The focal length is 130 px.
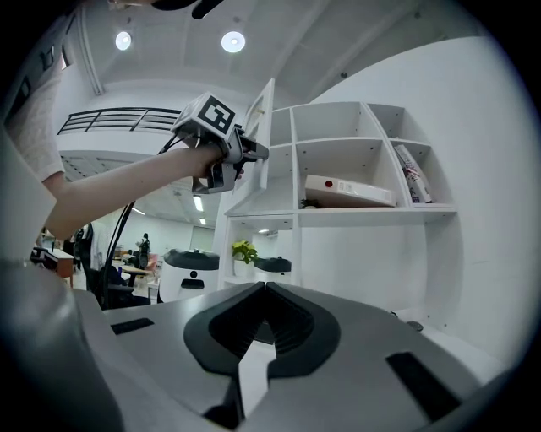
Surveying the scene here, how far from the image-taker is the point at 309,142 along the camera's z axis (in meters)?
0.478

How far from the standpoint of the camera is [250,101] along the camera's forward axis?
2.757m

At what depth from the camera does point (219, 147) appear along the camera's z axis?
196 millimetres

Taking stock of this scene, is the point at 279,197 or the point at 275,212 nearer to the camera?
the point at 275,212

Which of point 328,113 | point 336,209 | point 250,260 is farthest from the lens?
point 328,113

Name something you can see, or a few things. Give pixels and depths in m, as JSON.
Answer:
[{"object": "flat box", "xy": [352, 190], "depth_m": 0.373}]

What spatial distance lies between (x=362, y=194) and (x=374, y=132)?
384 mm

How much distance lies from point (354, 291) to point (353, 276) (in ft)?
0.354

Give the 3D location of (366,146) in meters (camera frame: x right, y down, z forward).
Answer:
(0.436, -0.327, 0.433)

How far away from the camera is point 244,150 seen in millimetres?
227

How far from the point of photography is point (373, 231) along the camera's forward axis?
68.8cm

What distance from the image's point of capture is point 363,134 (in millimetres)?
541

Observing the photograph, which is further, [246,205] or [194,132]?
[246,205]

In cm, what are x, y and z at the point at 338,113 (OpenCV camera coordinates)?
(40.7, -61.4, 54.9)

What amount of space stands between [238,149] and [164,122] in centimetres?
290.7

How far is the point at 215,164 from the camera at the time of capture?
19.9 centimetres

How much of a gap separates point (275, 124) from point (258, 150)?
64.2 centimetres

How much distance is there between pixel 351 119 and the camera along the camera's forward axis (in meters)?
0.558
